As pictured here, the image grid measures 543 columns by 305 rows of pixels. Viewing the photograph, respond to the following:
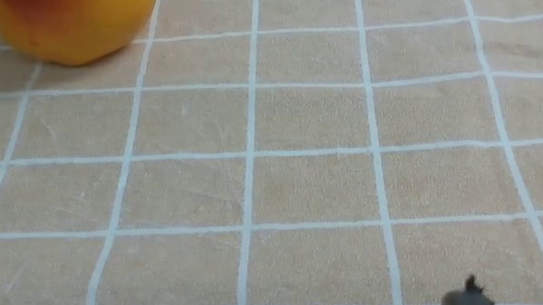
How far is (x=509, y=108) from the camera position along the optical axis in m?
0.324

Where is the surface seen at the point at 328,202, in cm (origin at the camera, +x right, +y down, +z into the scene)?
(2.0, 1.8, 29.2)

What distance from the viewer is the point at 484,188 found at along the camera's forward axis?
0.961ft

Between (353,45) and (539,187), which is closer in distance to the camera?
(539,187)

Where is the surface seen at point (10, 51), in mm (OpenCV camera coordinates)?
(-120, -47, 375)

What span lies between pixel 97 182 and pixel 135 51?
0.274 feet

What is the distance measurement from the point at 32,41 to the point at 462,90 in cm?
17.8

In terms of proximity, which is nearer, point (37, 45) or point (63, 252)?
point (63, 252)

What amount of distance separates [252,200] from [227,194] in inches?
0.40

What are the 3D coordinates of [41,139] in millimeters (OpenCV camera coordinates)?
(-93, -5, 328)

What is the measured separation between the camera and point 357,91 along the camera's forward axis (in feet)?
1.108

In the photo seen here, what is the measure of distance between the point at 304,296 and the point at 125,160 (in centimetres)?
9.5

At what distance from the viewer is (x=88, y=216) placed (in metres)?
0.295

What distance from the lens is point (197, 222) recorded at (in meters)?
0.290

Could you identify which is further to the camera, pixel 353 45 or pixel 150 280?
pixel 353 45

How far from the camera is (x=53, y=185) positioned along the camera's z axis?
0.308 meters

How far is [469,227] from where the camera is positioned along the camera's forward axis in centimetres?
28.0

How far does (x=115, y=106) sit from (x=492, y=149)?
15.1 cm

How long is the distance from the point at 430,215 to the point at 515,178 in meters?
0.036

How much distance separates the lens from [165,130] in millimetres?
327

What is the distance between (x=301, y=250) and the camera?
0.909 ft
